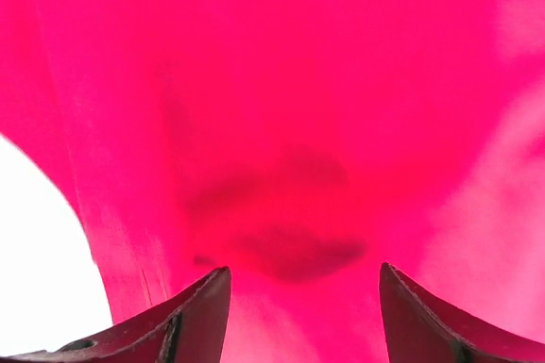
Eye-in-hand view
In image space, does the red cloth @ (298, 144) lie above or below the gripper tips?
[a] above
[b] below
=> [a]
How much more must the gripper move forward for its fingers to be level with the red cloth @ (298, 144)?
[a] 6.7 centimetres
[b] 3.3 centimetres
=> [b]
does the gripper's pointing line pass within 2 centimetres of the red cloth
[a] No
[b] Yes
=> [a]
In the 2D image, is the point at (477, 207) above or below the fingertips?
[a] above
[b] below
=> [a]
